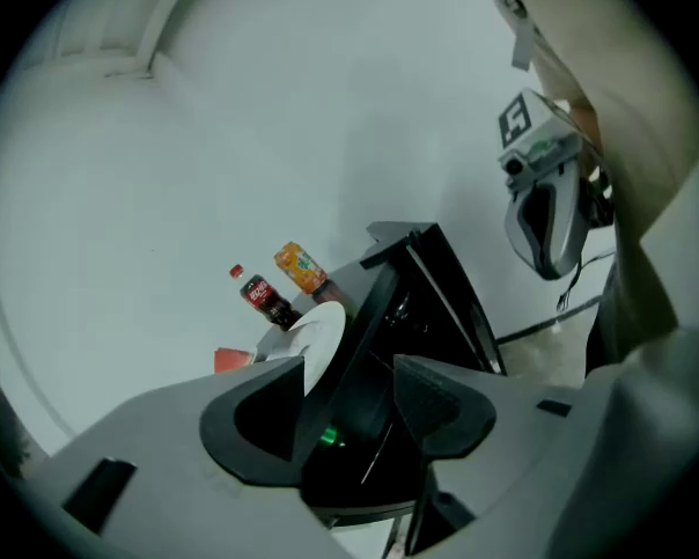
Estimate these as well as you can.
Nearer to camera: the spot at pixel (x=501, y=215), or the spot at pixel (x=331, y=300)?
The spot at pixel (x=331, y=300) is in front.
Nearer to camera: the spot at pixel (x=322, y=193), or the spot at pixel (x=443, y=181)?
The spot at pixel (x=443, y=181) is in front.
Nearer to camera: the spot at pixel (x=219, y=260), or the spot at pixel (x=216, y=369)?
The spot at pixel (x=216, y=369) is in front.
In the actual world, the spot at pixel (x=462, y=133) is how far from the spot at pixel (x=219, y=260)?
My estimate is 814 mm.
Does the spot at pixel (x=462, y=133) lie beyond 180 mm of the camera? (yes/no)
Yes.
